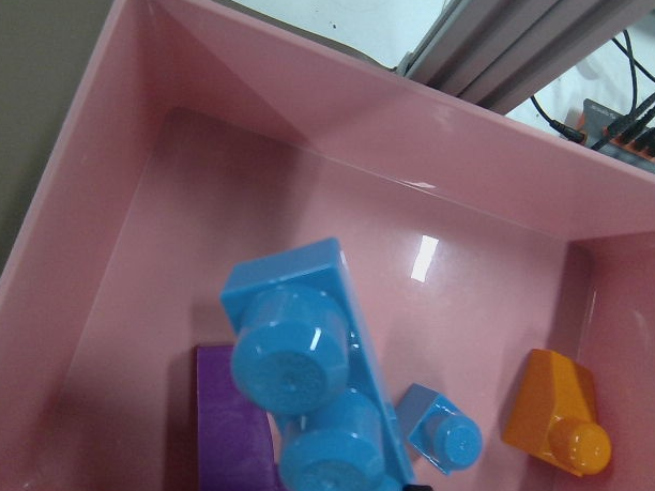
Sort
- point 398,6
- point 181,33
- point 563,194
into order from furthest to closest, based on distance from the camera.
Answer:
point 398,6 > point 563,194 > point 181,33

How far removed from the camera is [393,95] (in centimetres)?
23.0

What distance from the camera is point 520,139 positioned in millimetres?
236

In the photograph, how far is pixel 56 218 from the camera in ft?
0.67

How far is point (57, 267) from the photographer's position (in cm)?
22.0

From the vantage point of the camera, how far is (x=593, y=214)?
0.29 meters

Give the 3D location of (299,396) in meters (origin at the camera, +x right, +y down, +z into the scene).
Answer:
(-0.007, 0.037, 0.123)

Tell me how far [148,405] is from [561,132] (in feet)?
1.37

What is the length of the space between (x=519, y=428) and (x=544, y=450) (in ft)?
0.08

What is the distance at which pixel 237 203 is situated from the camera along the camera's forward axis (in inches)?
11.72

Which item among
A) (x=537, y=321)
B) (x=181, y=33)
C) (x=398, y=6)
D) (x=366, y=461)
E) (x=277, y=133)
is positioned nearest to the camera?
(x=366, y=461)

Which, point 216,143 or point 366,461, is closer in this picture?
point 366,461

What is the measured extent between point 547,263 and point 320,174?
0.537ft

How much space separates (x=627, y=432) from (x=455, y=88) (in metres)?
0.22

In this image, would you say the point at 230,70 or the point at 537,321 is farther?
the point at 537,321

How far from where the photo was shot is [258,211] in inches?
11.79

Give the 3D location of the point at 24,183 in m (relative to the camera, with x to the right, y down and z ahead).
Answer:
(-0.170, -0.035, 0.277)

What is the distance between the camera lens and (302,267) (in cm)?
13.3

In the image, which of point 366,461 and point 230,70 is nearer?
point 366,461

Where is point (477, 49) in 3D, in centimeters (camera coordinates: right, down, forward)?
(7.4, -9.6, 24.4)

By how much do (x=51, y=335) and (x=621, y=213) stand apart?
307mm

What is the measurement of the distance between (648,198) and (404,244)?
0.13 m

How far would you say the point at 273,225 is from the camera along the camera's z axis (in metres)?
0.30
